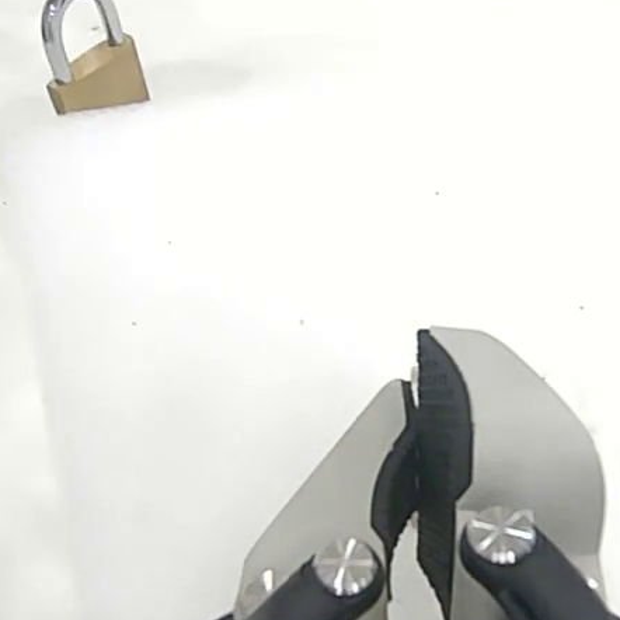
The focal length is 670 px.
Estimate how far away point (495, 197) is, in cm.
28.7
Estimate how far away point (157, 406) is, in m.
0.219
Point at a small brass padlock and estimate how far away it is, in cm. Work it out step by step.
Location: (107, 77)
Endpoints: (45, 49), (128, 35)
Size in the image = √((128 − 45)² + (49 − 35)²) = 84 px
Real size ≈ 3.8 cm
Depth = focal length × real size ÷ size in the image = 670 × 3.8 ÷ 84 = 30.3 cm
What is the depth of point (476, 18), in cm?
36.9
